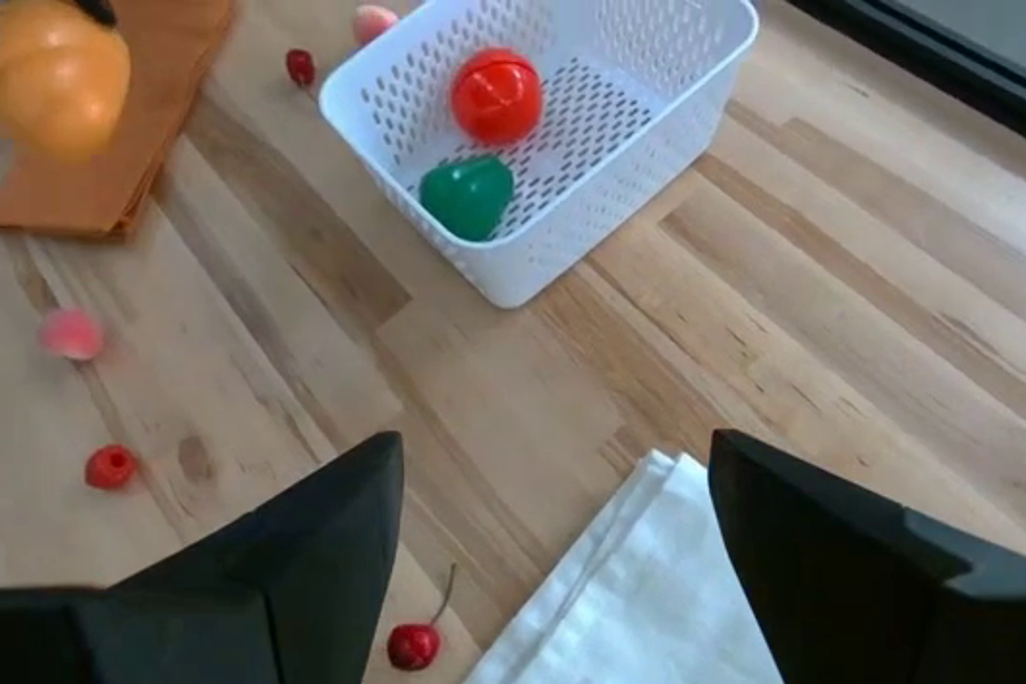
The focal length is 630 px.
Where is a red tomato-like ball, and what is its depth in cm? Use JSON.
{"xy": [495, 93], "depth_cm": 36.2}
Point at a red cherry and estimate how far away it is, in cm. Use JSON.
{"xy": [412, 646], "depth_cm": 28.5}
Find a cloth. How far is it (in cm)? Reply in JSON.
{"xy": [636, 627], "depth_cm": 27.7}
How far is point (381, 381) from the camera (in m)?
0.354
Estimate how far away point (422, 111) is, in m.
0.383
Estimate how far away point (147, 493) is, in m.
0.350
